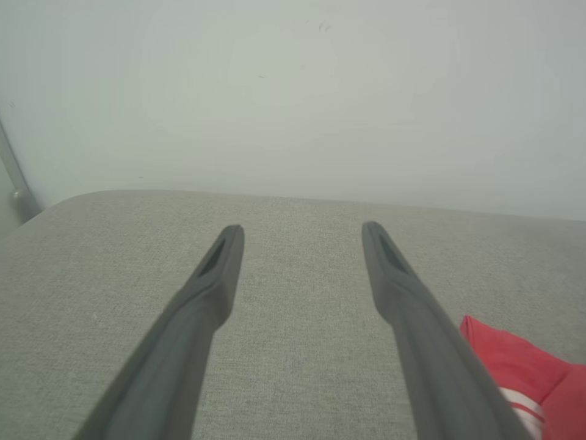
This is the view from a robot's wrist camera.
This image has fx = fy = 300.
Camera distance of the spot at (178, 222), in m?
Roughly 0.418 m
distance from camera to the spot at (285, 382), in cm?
Roughly 23.5 cm
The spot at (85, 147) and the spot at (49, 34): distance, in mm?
Roughly 221 mm
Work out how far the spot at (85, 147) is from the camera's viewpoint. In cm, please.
Roughly 67.8 cm
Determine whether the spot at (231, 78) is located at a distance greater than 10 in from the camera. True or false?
True
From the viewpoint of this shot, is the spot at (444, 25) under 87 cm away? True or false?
True
